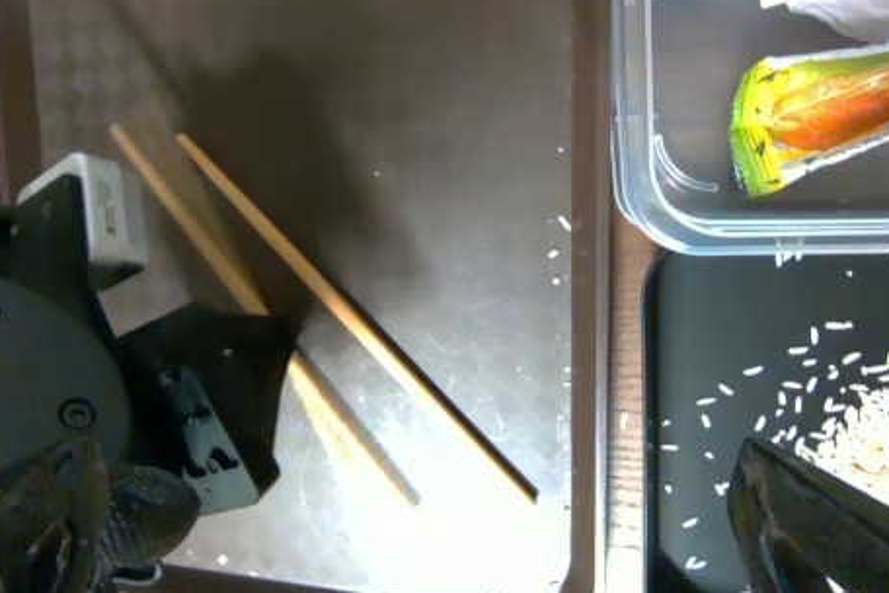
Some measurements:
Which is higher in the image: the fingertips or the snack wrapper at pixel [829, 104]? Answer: the snack wrapper at pixel [829, 104]
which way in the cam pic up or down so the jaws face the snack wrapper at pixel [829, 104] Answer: up
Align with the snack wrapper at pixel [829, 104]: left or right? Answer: right
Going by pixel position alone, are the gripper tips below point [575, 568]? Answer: no
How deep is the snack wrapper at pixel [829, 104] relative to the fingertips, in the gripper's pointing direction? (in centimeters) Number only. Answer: 15.1
